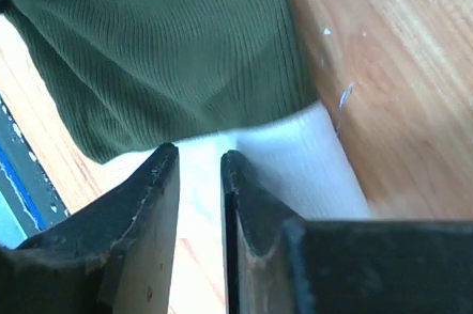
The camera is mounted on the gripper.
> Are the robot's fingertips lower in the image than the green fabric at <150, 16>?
yes
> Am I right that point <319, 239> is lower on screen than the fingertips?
yes
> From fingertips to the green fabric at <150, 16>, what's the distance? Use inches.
2.0 inches
